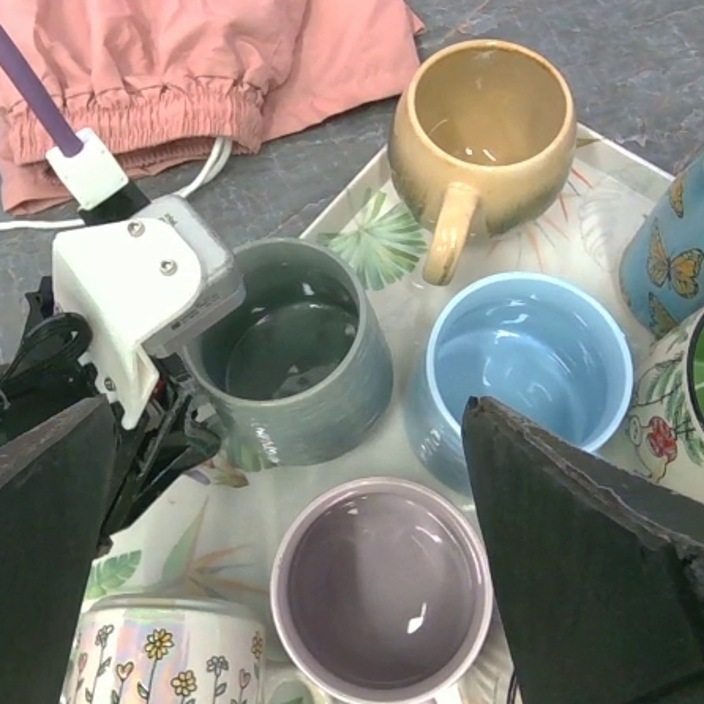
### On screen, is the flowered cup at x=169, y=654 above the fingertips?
No

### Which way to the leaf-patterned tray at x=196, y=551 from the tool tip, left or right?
Left

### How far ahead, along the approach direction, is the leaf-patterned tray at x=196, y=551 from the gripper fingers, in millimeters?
62 mm

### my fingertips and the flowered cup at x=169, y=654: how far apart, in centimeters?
17.7 cm

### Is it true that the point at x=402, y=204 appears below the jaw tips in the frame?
No

